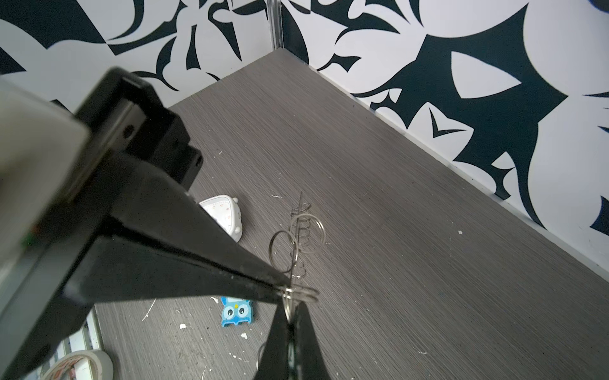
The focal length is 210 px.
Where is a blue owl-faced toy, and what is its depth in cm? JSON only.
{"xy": [238, 313], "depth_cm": 34.0}
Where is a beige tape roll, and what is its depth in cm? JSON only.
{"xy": [79, 355], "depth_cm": 32.5}
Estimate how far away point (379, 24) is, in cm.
46.6
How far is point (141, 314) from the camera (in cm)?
36.4
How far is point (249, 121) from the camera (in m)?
0.571
